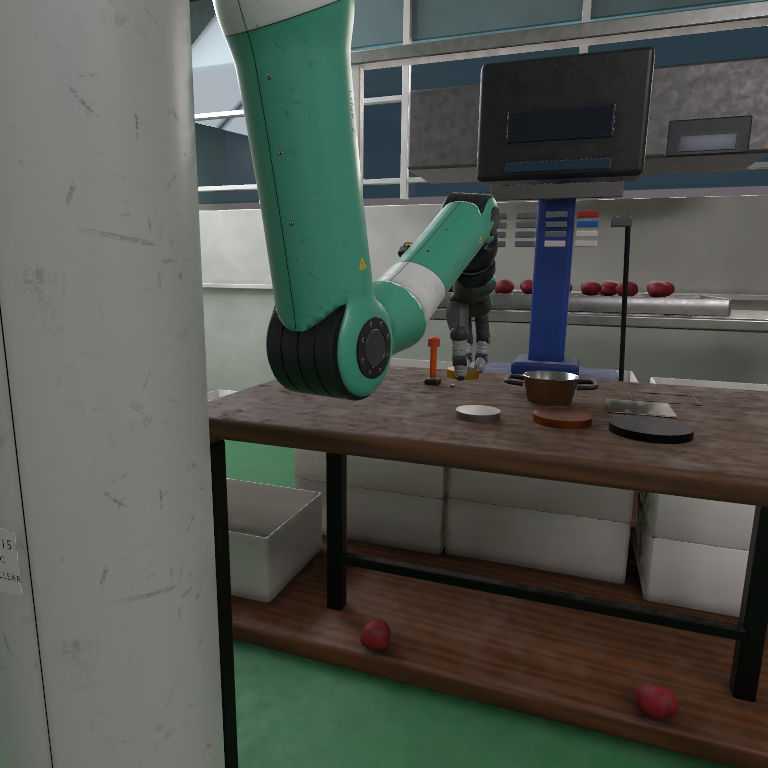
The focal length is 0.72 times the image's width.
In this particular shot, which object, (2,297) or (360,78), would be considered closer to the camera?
(2,297)

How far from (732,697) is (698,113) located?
8.877 ft

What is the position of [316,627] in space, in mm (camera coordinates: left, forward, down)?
(197, 1635, 710)

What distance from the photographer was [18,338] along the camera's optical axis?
23.3cm

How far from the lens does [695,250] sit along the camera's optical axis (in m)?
3.659

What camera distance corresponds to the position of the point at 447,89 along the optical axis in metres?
3.225

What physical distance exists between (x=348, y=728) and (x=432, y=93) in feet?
10.427

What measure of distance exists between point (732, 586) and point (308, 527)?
1356 mm

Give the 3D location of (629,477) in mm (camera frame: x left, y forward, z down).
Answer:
(-338, 772, 129)

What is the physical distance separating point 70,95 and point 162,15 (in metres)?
0.060

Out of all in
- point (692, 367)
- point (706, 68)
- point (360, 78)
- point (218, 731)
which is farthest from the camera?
point (692, 367)

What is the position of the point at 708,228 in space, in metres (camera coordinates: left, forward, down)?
(-2.092, 3.614, -1.003)

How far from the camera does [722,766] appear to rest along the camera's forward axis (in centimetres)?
125.7

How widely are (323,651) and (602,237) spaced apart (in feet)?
10.847

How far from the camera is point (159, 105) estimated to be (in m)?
0.250

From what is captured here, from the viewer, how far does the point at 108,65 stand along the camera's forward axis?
22.9cm

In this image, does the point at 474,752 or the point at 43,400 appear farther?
the point at 474,752

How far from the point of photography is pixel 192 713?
1.008 feet

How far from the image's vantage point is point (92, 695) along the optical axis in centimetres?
26.9

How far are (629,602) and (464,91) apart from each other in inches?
109.14

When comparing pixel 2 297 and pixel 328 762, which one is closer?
pixel 2 297

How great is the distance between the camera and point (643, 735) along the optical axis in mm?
1303

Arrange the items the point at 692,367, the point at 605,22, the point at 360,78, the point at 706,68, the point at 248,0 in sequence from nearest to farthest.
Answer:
the point at 248,0 < the point at 706,68 < the point at 605,22 < the point at 360,78 < the point at 692,367
